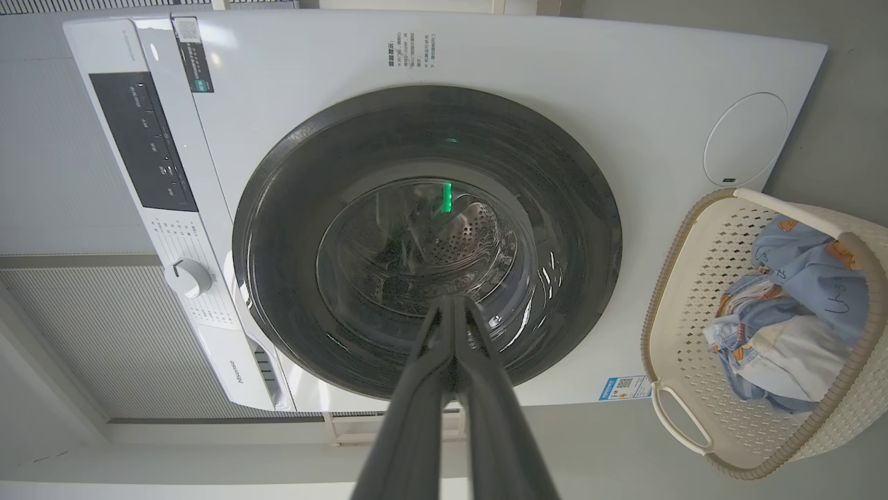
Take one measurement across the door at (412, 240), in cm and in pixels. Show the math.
Physical size ≈ 45.6 cm
Edges: (234, 260), (619, 218)
Size in pixels = √((619 − 234)² + (260 − 218)²) = 387 px
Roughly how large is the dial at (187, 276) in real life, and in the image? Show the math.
Physical size ≈ 5.5 cm
Edges: (177, 259), (199, 296)
Size in pixels = √((199 − 177)² + (296 − 259)²) = 43 px
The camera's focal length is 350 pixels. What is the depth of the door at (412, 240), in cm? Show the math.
Depth = focal length × physical size ÷ size in pixels = 350 × 45.6 ÷ 387 = 41.2 cm
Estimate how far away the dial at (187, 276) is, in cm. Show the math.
Depth = focal length × physical size ÷ size in pixels = 350 × 5.5 ÷ 43 = 44.8 cm
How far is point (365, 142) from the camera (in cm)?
35.7
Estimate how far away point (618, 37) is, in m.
0.333
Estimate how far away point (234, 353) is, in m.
0.543
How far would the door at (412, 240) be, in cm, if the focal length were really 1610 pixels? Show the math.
Depth = focal length × physical size ÷ size in pixels = 1610 × 45.6 ÷ 387 = 189.7 cm
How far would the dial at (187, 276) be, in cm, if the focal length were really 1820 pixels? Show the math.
Depth = focal length × physical size ÷ size in pixels = 1820 × 5.5 ÷ 43 = 232.8 cm
